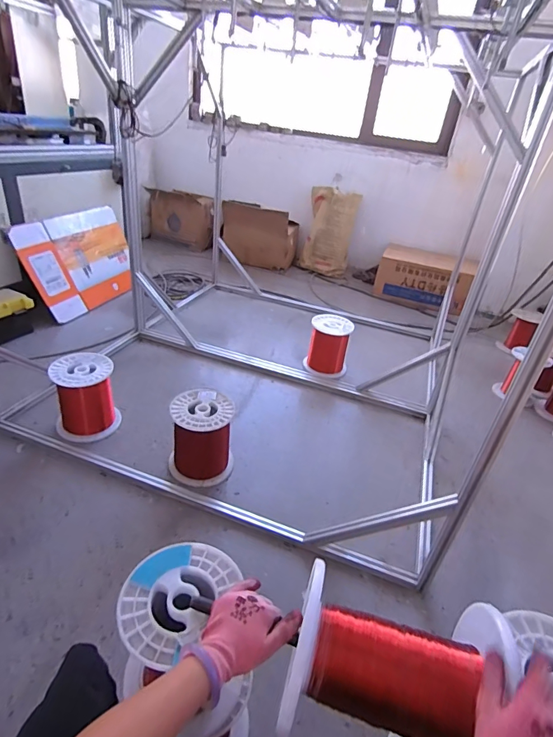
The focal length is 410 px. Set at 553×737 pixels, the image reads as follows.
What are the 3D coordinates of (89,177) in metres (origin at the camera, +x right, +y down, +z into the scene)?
(-1.010, -1.034, 2.242)

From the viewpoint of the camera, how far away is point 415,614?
3.299ft

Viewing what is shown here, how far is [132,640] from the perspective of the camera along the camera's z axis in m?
0.527

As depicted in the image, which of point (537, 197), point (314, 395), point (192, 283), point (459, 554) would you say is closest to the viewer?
point (459, 554)

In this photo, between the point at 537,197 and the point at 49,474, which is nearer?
the point at 49,474

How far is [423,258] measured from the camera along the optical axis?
254.7 cm

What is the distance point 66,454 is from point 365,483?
0.989 meters

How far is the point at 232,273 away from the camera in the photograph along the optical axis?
2599mm

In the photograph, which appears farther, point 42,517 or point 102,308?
point 102,308

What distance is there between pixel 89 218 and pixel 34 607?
196.3 cm

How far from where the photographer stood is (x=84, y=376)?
1327 millimetres

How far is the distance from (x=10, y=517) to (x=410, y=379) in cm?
149.2

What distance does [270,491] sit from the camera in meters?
1.325

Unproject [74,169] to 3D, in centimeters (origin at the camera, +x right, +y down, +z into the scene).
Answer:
(-104.3, -102.9, 214.2)

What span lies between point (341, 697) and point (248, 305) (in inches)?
84.06

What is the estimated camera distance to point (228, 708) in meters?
0.641

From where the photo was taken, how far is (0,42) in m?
1.912

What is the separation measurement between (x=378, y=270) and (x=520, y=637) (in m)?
2.438

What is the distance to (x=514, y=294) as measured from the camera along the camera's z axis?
7.600 feet

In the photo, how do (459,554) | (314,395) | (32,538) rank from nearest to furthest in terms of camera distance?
(32,538), (459,554), (314,395)

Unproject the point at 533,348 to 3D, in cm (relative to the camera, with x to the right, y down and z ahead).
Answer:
(45.2, -3.5, 73.0)

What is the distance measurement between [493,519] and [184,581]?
3.562ft

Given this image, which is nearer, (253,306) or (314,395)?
(314,395)
